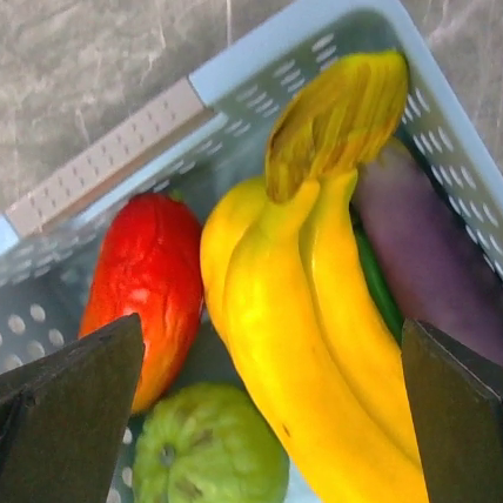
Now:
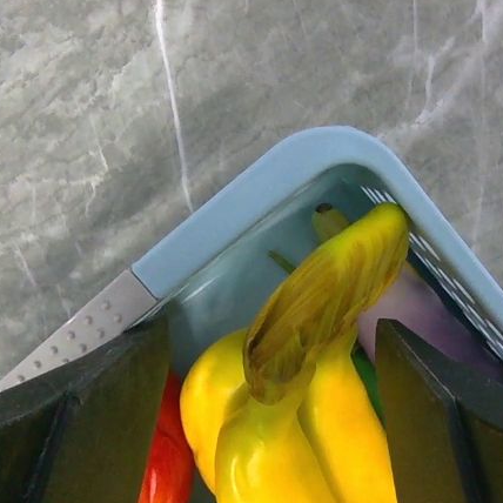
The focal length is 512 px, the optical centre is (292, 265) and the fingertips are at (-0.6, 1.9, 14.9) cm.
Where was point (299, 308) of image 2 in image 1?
[315, 101]
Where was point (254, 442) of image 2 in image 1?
[262, 242]
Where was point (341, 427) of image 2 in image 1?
[333, 273]
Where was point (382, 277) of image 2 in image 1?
[381, 121]
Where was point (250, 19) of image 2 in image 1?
out of view
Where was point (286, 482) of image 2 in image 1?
[283, 294]
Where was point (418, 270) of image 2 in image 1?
[413, 153]
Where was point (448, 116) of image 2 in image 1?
[458, 35]
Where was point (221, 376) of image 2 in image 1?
[240, 208]
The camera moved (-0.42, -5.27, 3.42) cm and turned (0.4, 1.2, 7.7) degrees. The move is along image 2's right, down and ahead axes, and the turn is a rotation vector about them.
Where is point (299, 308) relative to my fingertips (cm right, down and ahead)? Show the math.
Same point in image 1: (315, 101)
Lens distortion: small
With the camera's turn undone = (315, 101) rotated by (-0.4, -1.2, -7.7) degrees = (282, 104)
Shift in y = 104 - 308 = -204 px
Pixels from centre = 104 - 265 = -161 px
Depth = (focal length * move down - pixels from centre * move ahead) / shift = (512 * (-5.27) - (-161) * 3.42) / (-204) = (-2698.24 - (-550.62)) / (-204) = -2147.62 / (-204) = 10.5 cm
Right of the camera = (x - centre x) * depth / focal length = (299 - 292) * 10.5 / 512 = 0.1 cm
Down from the camera = (y - centre y) * depth / focal length = (308 - 265) * 10.5 / 512 = 0.9 cm
From the fingertips = (right, down, depth) - fingertips = (0.1, 0.9, 10.5) - (-0.6, 1.9, 14.9) = (0.7, -1.0, -4.4) cm
Between the fingers? no
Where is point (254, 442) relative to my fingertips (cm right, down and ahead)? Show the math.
Same point in image 1: (262, 242)
Lens distortion: small
With the camera's turn undone = (262, 242) rotated by (-0.4, -1.2, -7.7) degrees = (249, 250)
Shift in y = 250 - 442 = -192 px
Pixels from centre = 250 - 265 = -15 px
Depth = (focal length * move down - pixels from centre * move ahead) / shift = (512 * (-5.27) - (-15) * 3.42) / (-192) = (-2698.24 - (-51.3)) / (-192) = -2646.94 / (-192) = 13.8 cm
Right of the camera = (x - centre x) * depth / focal length = (254 - 292) * 13.8 / 512 = -1.0 cm
Down from the camera = (y - centre y) * depth / focal length = (442 - 265) * 13.8 / 512 = 4.8 cm
From the fingertips = (right, down, depth) - fingertips = (-1.0, 4.8, 13.8) - (-0.6, 1.9, 14.9) = (-0.4, 2.9, -1.1) cm
Between the fingers? maybe
